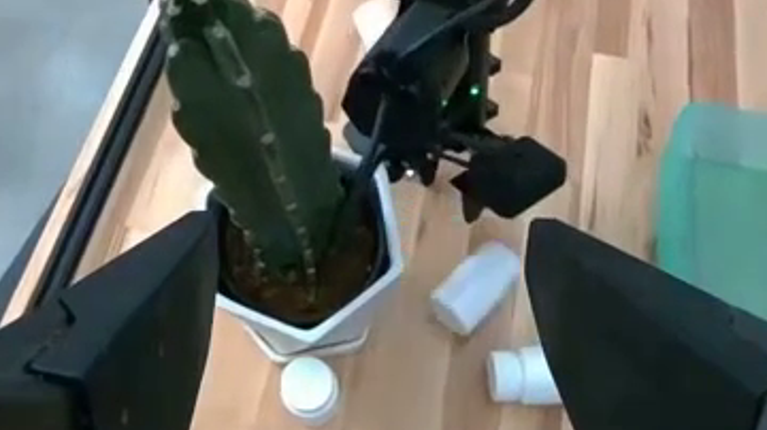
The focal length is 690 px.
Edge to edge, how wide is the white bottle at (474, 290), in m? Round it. Probably around 0.04 m.
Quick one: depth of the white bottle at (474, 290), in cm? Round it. That's 53 cm.
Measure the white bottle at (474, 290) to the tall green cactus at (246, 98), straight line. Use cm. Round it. approx 30 cm
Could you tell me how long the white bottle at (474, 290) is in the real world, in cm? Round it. About 8 cm, I think.
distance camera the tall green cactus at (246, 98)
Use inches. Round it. 12 in.
